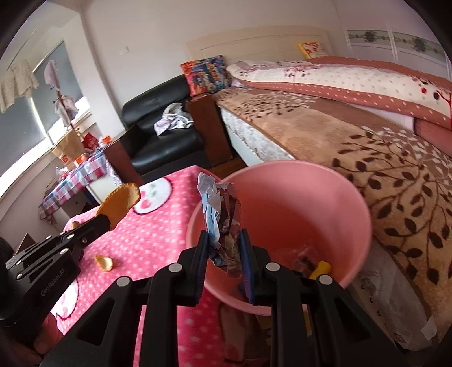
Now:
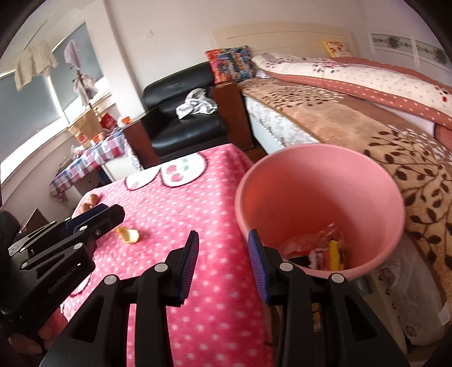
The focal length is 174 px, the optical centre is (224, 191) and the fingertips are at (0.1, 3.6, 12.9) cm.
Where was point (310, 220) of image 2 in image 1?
[282, 239]
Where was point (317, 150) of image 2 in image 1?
[276, 168]
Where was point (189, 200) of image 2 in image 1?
[155, 227]
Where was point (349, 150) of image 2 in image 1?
[311, 164]
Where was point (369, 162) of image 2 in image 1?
[333, 175]
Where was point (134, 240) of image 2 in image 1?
[109, 268]
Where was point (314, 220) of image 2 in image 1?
[286, 238]
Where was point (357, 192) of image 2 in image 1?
[325, 207]
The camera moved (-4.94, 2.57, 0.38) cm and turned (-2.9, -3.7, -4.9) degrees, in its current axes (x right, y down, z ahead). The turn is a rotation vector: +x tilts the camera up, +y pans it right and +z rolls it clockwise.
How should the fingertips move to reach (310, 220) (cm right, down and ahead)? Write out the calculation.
Match in image 1: (282, 239)
Lens distortion: too large to triangulate
Depth ≈ 32.4 cm
Right of the camera ≈ 17.7 cm
Down from the camera ≈ 6.0 cm
From the fingertips = (right, down, depth) - fingertips = (17.7, 6.0, 32.4) - (0.1, 3.6, 12.9) = (17.6, 2.4, 19.5) cm
Would the fingertips close on that exact spot? no
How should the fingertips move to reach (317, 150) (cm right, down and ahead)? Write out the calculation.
Match in image 1: (276, 168)
Lens distortion: too large to triangulate
Depth ≈ 25.5 cm
Right of the camera ≈ 15.5 cm
Down from the camera ≈ -6.8 cm
From the fingertips = (right, down, depth) - fingertips = (15.5, -6.8, 25.5) - (0.1, 3.6, 12.9) = (15.4, -10.4, 12.6) cm
Would the fingertips close on that exact spot? no
